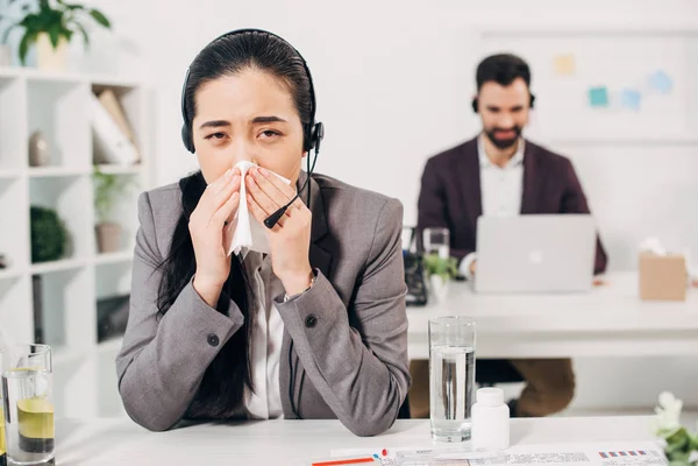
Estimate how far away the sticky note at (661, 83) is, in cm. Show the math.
Endpoints: (650, 75), (670, 90)
True span ≈ 11.3 cm
Span in pixels = √((670 - 650)² + (90 - 75)²) = 25 px
Focal length ≈ 850 px
Distance from the camera = focal length × true span / span in pixels = 850 × 11.3 / 25 = 384.2 cm
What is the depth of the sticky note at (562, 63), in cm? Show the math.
Endpoints: (553, 64), (575, 64)
True span ≈ 9.8 cm
Span in pixels = 575 - 553 = 22 px
Distance from the camera = focal length × true span / span in pixels = 850 × 9.8 / 22 = 378.6 cm
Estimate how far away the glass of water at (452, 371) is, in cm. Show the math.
Endpoints: (452, 316), (452, 442)
True span ≈ 17.9 cm
Span in pixels = 442 - 316 = 126 px
Distance from the camera = focal length × true span / span in pixels = 850 × 17.9 / 126 = 120.8 cm
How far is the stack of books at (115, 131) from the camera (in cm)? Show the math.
Endpoints: (110, 89), (116, 164)
True span ≈ 30.9 cm
Span in pixels = √((116 - 110)² + (164 - 89)²) = 75 px
Distance from the camera = focal length × true span / span in pixels = 850 × 30.9 / 75 = 350.2 cm
